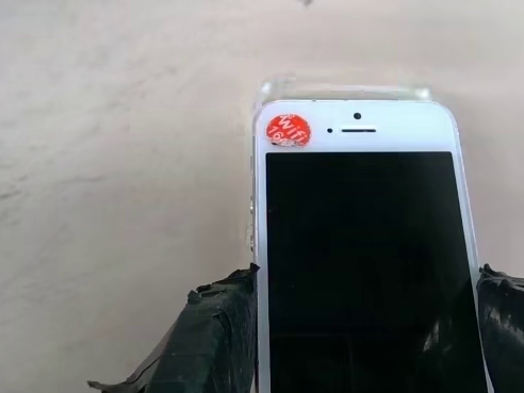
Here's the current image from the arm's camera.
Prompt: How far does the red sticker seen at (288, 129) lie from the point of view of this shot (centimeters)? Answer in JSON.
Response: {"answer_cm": 11.3}

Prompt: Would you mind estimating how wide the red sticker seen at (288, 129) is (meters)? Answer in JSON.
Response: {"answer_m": 0.012}

